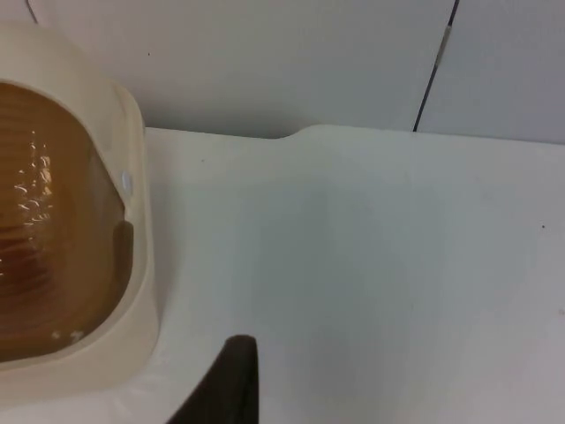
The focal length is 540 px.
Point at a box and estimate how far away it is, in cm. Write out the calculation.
Position in the image: (133, 266)
Endpoints: (79, 50), (79, 391)
Span in the image = 391 - 50 = 341 px
Physical span ~ 25.7 cm
Depth = focal length * physical span / span in the image = 540 * 25.7 / 341 = 40.7 cm
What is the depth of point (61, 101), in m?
0.319
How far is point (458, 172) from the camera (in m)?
0.585
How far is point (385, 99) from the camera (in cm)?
57.4
